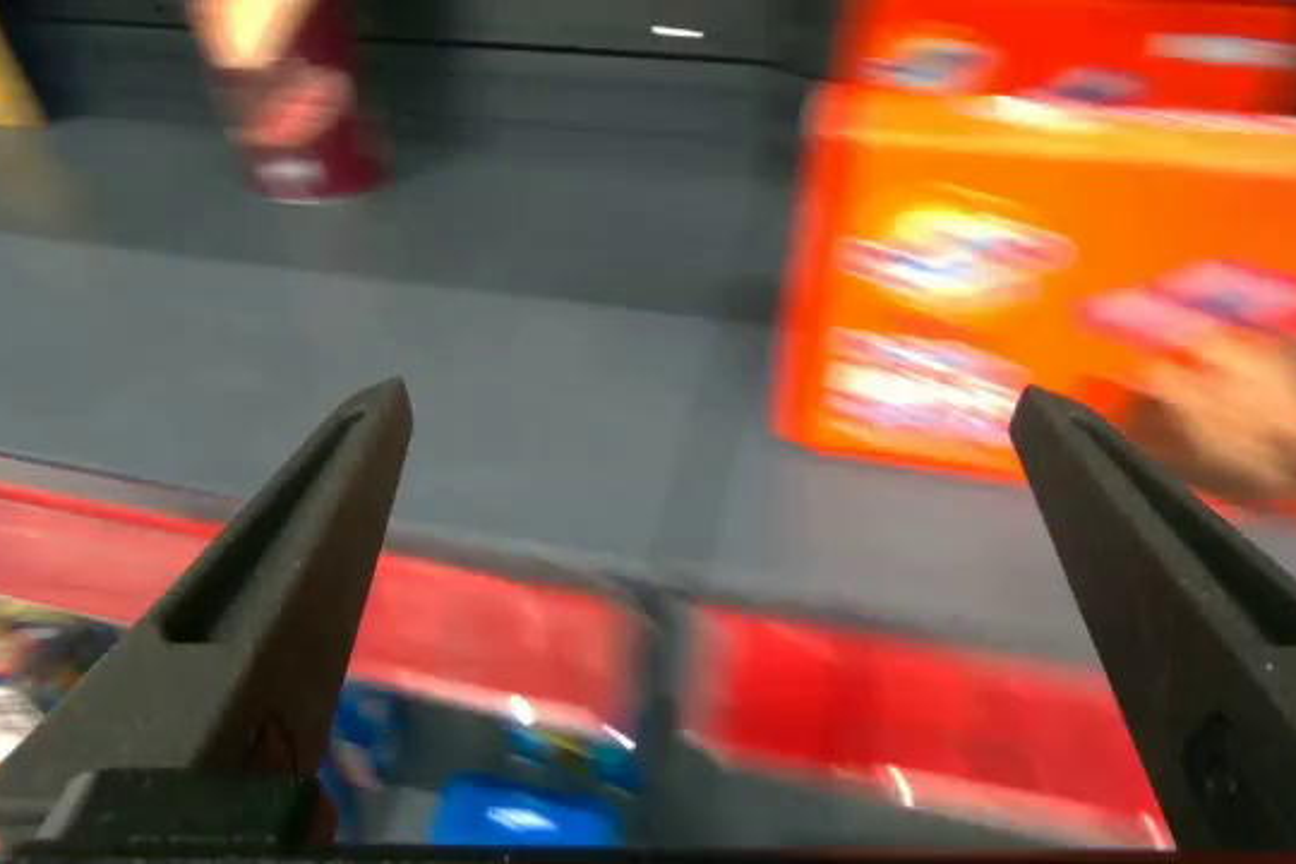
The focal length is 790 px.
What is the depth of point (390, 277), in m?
0.324
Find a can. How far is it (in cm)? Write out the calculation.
Pixel: (291, 109)
Endpoints: (226, 107), (355, 80)
Span in the image = √((355 - 226)² + (107 - 80)²) = 132 px
Physical span ≈ 6.0 cm
Depth = focal length × physical span / span in the image = 790 × 6.0 / 132 = 35.9 cm
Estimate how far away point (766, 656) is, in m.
0.202
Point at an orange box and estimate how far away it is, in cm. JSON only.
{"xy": [1098, 286], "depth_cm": 18.9}
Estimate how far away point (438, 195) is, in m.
0.385
